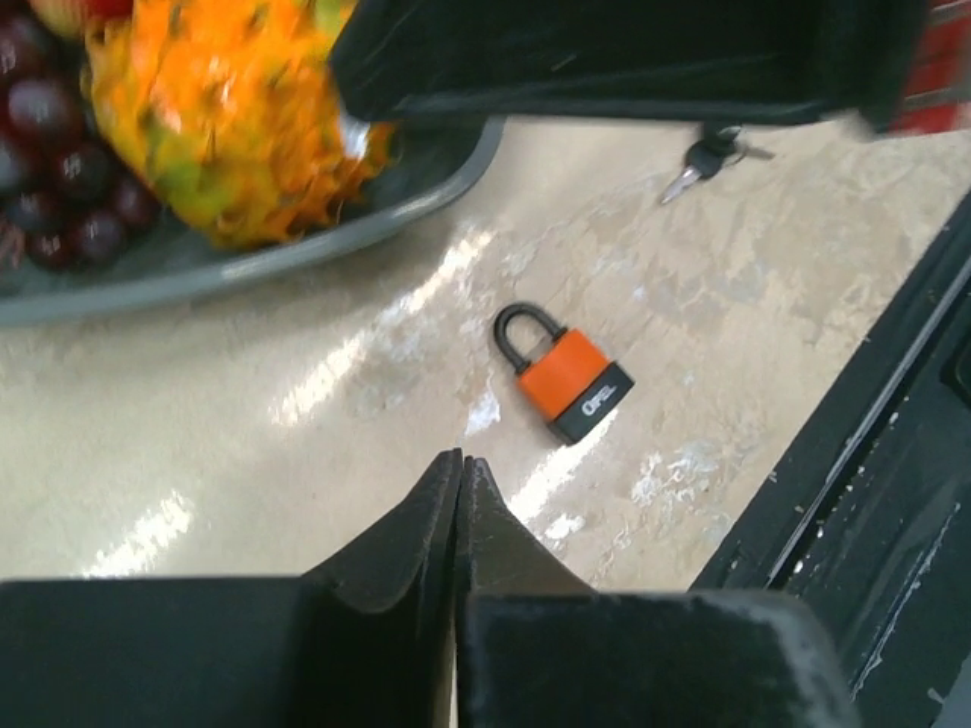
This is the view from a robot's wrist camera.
Query: If the items were numbered upward starting from the bottom of the picture, which of the thin key blade @ <689, 175> or the small orange padlock @ <574, 385> gets the smaller number?
A) the small orange padlock B) the thin key blade
Result: A)
Query: Hand placement for shoving the small orange padlock @ <574, 385> away from the gripper: right or left side of it, from the camera's view?
A) right B) left
Result: B)
